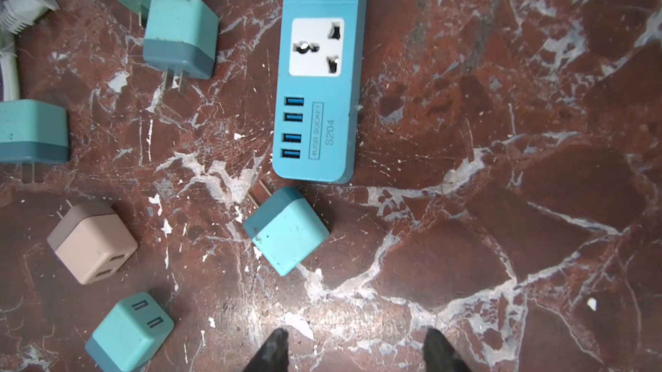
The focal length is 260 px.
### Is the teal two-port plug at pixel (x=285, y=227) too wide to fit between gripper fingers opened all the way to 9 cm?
No.

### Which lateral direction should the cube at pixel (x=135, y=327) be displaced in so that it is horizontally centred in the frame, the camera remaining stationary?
right

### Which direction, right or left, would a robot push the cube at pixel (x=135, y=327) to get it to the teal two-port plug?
right

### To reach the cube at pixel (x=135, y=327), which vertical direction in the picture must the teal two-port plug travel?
down

